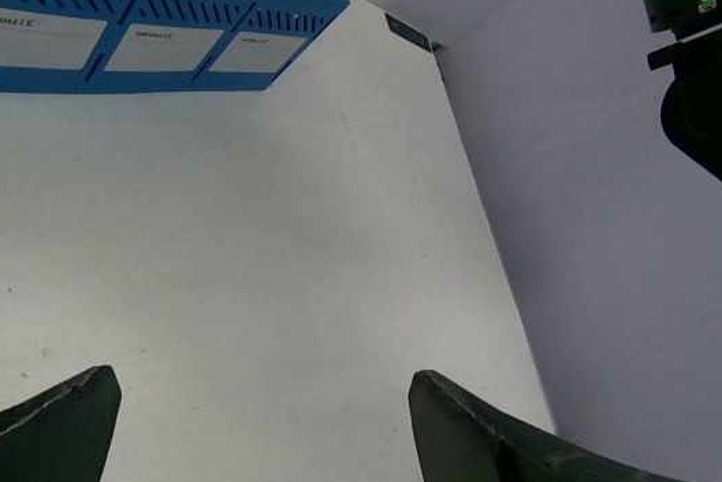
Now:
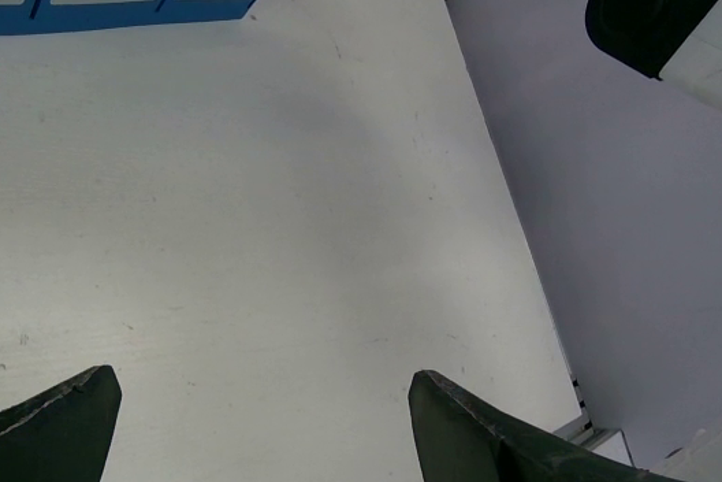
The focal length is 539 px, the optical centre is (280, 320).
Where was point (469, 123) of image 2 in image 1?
[463, 191]
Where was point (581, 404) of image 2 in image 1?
hidden
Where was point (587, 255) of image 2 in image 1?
[572, 318]
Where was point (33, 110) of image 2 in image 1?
[71, 150]
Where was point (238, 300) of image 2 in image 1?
[243, 334]
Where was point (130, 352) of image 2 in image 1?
[141, 373]
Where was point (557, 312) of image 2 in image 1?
[544, 372]
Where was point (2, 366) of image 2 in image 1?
[23, 375]
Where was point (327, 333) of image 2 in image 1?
[324, 372]
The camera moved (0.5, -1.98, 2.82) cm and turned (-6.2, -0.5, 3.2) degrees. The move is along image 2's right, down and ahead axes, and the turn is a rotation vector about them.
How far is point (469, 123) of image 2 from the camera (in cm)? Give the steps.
Same point in image 1: (463, 191)
Lens distortion: small
With the camera's turn undone = (463, 191) rotated by (6.2, 0.5, -3.2) degrees = (465, 116)
Shift in y = 116 - 123 = -7 px, too small to triangulate
Depth ≈ 71.2 cm
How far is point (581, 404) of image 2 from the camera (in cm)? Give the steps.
Same point in image 1: hidden, so can't triangulate
Depth ≈ 74.6 cm
